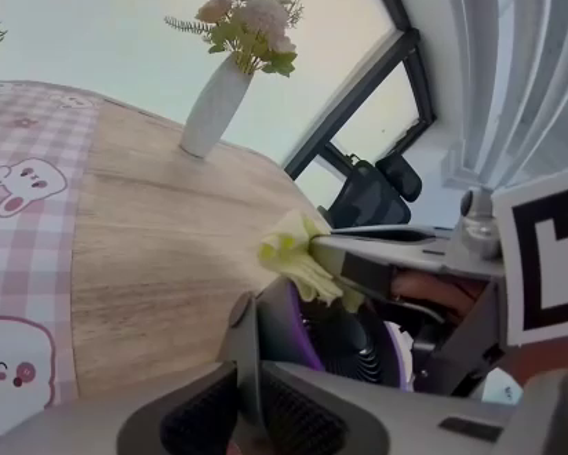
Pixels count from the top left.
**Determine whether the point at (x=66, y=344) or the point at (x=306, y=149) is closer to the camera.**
The point at (x=66, y=344).

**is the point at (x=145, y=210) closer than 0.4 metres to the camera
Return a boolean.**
True

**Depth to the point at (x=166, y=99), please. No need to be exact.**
0.72 metres.

